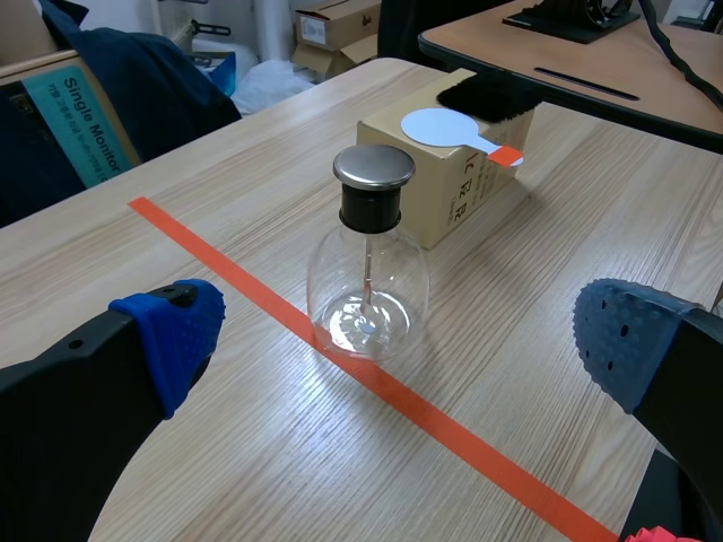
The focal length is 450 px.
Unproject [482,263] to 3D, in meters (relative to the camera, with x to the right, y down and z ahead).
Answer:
(0.113, -0.016, 0.428)

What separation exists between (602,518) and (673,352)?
0.827 ft

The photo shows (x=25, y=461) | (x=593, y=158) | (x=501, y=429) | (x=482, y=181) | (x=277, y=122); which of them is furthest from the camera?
(x=277, y=122)

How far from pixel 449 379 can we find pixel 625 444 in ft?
0.417

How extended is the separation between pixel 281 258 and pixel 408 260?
158 mm

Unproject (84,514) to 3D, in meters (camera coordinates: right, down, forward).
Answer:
(-0.046, 0.038, 0.072)

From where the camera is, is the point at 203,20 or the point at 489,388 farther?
the point at 203,20

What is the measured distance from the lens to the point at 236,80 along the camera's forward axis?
7.375 feet

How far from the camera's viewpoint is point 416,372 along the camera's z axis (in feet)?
1.132

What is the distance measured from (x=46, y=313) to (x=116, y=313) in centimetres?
37.6

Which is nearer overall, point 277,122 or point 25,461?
point 25,461

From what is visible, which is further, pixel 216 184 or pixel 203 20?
pixel 203 20

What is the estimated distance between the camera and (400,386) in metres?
0.335

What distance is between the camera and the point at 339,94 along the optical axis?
669mm

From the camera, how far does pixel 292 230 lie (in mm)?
455

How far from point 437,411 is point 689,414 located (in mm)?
253

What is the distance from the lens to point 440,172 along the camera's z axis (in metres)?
0.371

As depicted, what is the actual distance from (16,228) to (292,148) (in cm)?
31.2

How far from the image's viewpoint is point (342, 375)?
34.1cm

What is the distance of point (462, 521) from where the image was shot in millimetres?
272

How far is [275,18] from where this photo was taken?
2.252m

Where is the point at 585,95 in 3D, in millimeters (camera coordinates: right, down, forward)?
(339, -286, 679)

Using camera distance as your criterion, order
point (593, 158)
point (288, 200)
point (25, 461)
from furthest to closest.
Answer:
point (593, 158) > point (288, 200) > point (25, 461)
